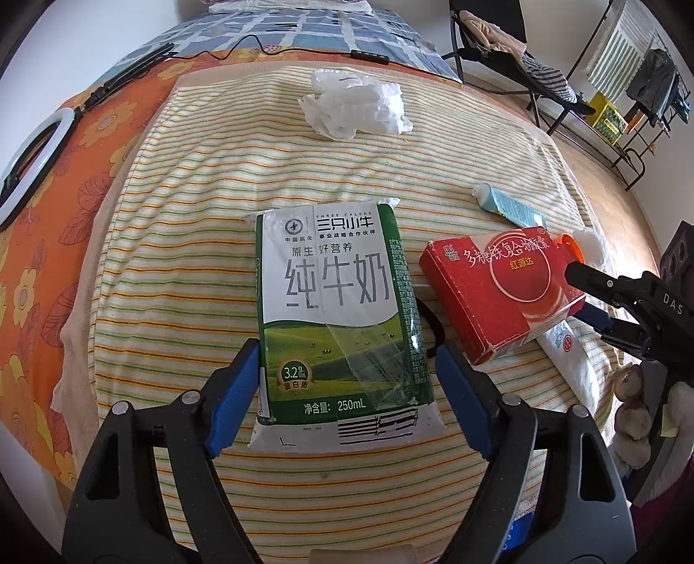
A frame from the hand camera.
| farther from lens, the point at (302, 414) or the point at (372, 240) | the point at (372, 240) |
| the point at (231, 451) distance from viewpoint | 11.1 cm |
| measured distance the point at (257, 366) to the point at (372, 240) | 8.1 cm |
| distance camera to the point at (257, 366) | 10.2 cm |
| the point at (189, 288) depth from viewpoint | 14.1 cm |
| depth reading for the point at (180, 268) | 14.5 cm |
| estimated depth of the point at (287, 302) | 11.8 cm |
